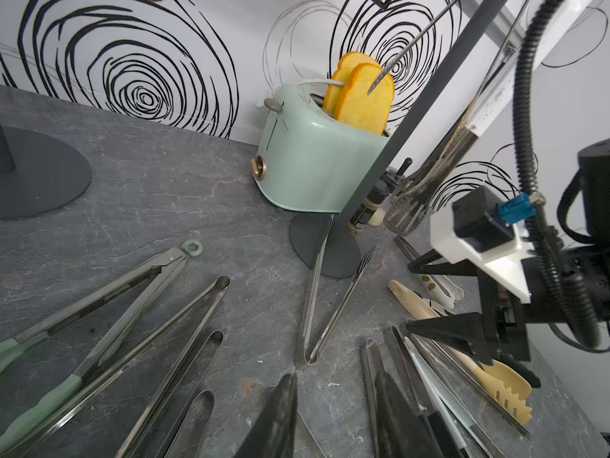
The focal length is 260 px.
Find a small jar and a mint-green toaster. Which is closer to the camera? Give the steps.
Small jar: pixel (366, 213), depth: about 49.2 cm
Mint-green toaster: pixel (312, 163), depth: about 39.3 cm
Depths: 39.3 < 49.2
Answer: mint-green toaster
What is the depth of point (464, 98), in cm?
73.0
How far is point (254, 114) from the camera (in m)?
0.547
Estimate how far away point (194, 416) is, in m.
0.230
